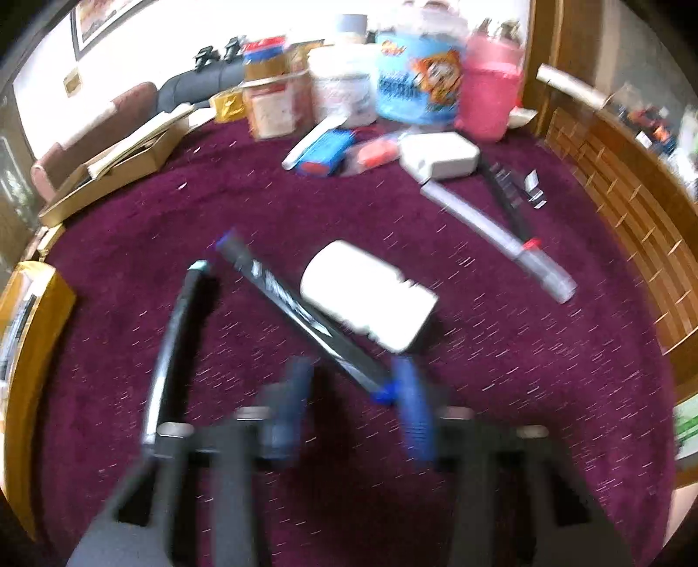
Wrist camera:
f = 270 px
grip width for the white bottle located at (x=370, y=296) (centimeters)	3.7
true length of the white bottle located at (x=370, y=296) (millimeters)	63
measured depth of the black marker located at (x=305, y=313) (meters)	0.133
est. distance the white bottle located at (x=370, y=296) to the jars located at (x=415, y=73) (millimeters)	239
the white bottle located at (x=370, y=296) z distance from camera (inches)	4.8
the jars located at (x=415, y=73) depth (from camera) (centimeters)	19.4
